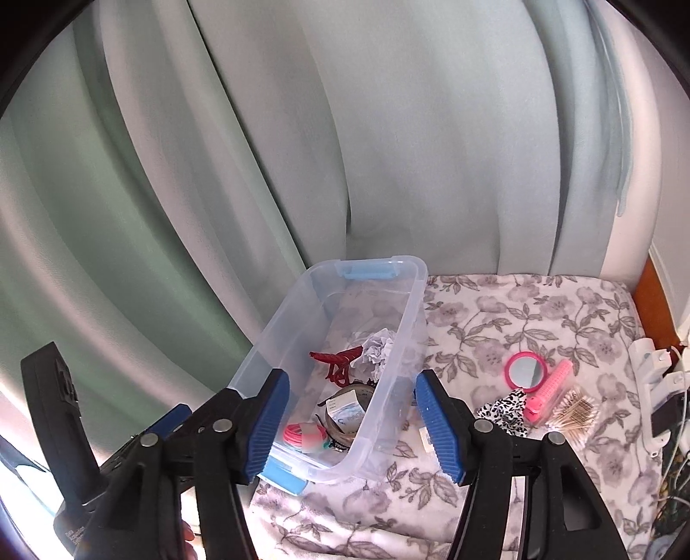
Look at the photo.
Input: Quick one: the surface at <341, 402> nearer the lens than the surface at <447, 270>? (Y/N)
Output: Y
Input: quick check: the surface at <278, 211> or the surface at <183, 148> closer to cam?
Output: Going with the surface at <183, 148>.
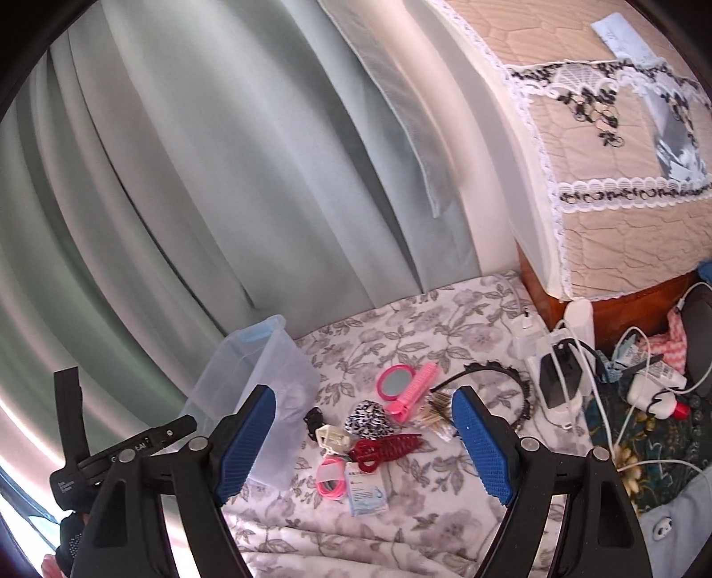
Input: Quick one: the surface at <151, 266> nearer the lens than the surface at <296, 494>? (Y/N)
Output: N
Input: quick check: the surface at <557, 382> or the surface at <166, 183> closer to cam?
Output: Going with the surface at <557, 382>.
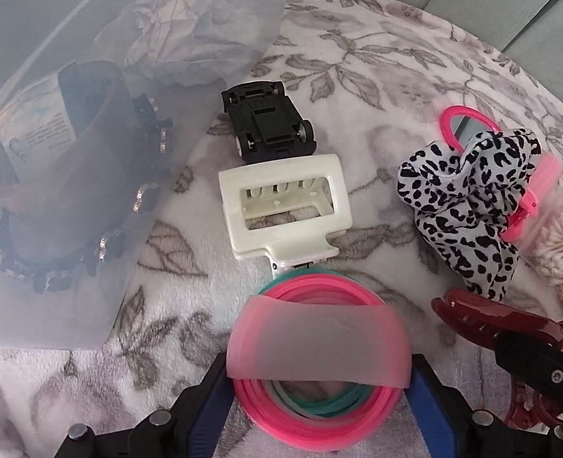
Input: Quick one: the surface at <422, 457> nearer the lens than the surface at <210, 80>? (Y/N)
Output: Y
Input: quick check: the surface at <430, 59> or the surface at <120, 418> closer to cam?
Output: Going with the surface at <120, 418>.
